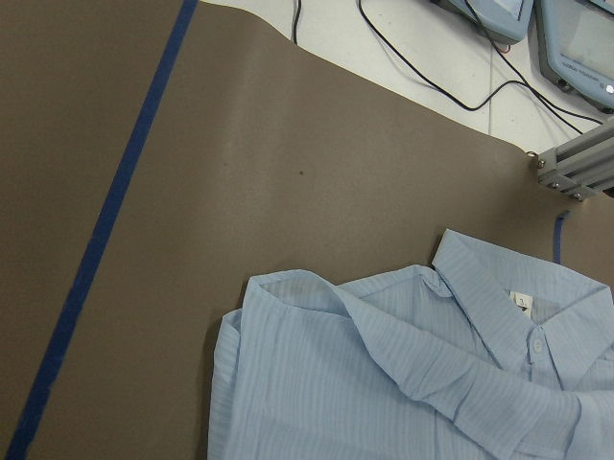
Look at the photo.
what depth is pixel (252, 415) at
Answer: 28.2 centimeters
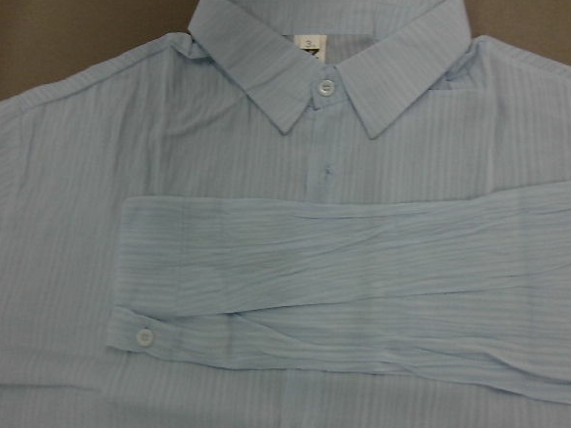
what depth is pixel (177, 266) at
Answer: 33.5 centimeters
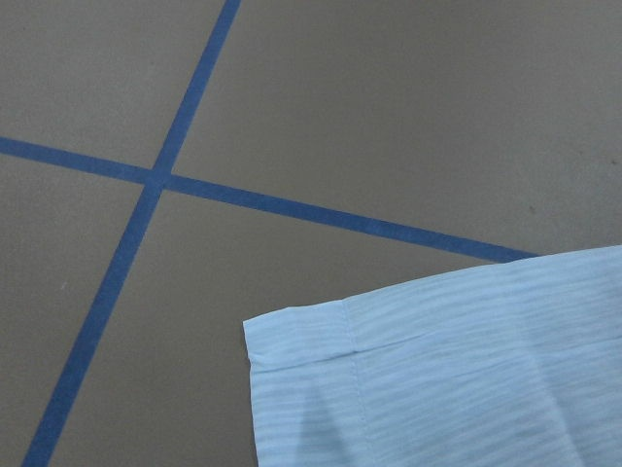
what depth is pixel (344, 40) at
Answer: 29.9 centimeters
